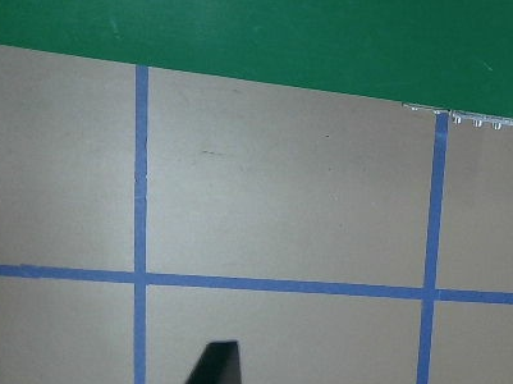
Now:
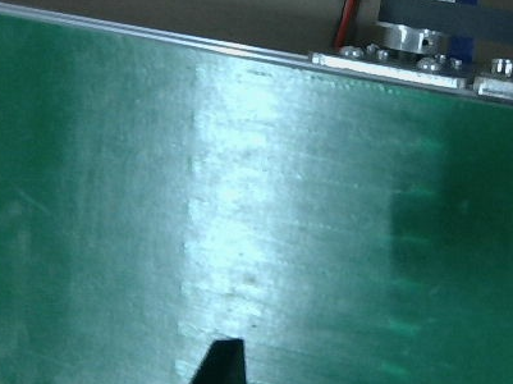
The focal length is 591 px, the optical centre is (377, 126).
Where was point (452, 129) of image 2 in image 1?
out of view
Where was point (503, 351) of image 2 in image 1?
[501, 3]
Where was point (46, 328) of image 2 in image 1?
[259, 27]
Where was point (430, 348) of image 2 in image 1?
[469, 7]
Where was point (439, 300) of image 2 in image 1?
out of view
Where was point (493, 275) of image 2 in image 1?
out of view
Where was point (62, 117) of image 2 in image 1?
out of view
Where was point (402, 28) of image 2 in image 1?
out of view
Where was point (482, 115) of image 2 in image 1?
out of view
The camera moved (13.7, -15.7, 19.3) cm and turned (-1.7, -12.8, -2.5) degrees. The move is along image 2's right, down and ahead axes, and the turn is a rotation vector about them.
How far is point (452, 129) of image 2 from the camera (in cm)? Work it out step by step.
In image 1: out of view, so can't triangulate
Depth by eye ≈ 17.1 cm
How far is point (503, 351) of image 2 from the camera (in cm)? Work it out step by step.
In image 1: (501, 3)
Lens distortion: small
With the camera's turn undone = (501, 3) rotated by (1.7, 12.8, 2.5) degrees = (656, -17)
Shift in y = -17 − 351 = -368 px
Pixels from centre = -17 − 126 = -143 px
Depth = (focal length × move down − pixels from centre × move ahead) ÷ shift = (591 × (-15.7) − (-143) × 19.3) ÷ (-368) = (-9278.7 − (-2759.9)) ÷ (-368) = -6518.8 ÷ (-368) = 17.7 cm
